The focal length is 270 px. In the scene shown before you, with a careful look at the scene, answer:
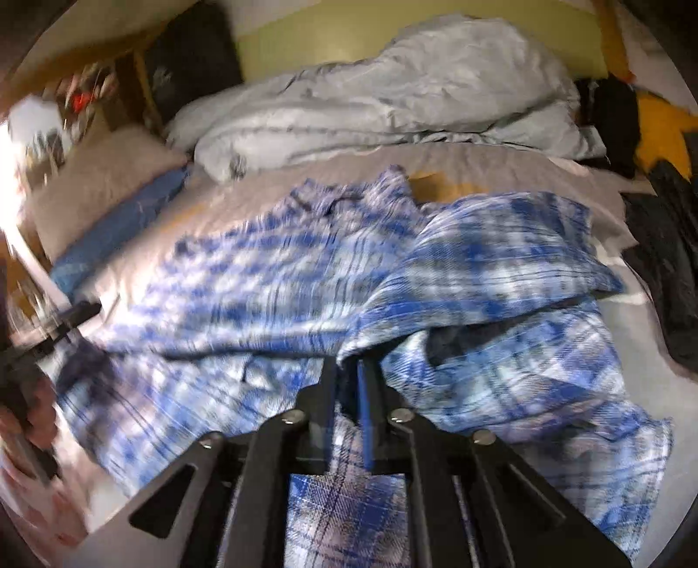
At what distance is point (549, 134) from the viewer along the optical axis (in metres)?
0.35

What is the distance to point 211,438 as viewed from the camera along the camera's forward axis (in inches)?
2.56

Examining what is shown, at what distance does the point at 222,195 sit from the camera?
0.58 metres

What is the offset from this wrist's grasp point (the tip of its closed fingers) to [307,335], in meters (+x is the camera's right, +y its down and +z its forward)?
(-0.029, -0.009, 0.056)

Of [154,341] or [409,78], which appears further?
[409,78]

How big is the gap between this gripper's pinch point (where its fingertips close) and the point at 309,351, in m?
0.06

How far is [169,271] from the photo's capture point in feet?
1.11

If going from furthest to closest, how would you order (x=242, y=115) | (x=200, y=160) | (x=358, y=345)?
1. (x=200, y=160)
2. (x=242, y=115)
3. (x=358, y=345)

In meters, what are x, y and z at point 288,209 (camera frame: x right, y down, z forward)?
(-0.085, -0.124, 0.365)

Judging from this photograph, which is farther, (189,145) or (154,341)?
(189,145)

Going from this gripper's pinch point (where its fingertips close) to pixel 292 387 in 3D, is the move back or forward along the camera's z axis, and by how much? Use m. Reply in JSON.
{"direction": "forward", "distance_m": 0.038}

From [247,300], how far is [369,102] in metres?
0.52

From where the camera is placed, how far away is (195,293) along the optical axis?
0.28m

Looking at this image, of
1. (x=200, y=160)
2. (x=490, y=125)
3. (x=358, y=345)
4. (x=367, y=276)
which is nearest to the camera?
(x=358, y=345)

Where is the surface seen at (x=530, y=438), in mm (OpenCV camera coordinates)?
(89, 70, 93)

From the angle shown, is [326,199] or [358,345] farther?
[326,199]

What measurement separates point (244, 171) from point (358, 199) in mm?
470

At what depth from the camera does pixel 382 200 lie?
1.040ft

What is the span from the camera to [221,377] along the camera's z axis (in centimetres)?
16.3

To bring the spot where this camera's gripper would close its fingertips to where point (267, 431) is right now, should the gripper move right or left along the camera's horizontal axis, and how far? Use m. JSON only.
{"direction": "left", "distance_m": 0.025}

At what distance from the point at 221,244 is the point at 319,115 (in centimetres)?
38.2

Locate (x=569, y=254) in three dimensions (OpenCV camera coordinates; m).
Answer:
(0.157, -0.029, 0.139)

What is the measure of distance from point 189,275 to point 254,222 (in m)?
0.13

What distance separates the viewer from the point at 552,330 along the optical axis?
4.71 inches

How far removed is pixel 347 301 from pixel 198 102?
1.01 m

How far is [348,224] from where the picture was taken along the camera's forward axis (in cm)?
30.8

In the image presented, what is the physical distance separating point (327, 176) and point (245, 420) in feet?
1.49
